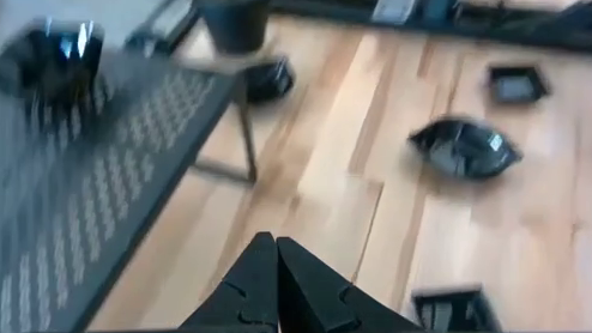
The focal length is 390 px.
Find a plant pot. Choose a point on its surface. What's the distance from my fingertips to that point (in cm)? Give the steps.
Where the fingertips would meet: pixel (280, 252), depth ≈ 11.0 cm
Plant pot: pixel (234, 12), depth ≈ 51.6 cm
Forward = object depth - fingertip depth = 51.6 - 11.0 = 40.6 cm
Right of the fingertips ≈ -2.3 cm
Down from the fingertips ≈ -24.8 cm
Straight-line distance = √(forward² + right² + down²) = √(40.6² + (-2.3)² + (-24.8)²) = 47.6 cm
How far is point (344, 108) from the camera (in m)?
0.495
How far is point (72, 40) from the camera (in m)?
0.324
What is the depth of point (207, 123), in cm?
29.5
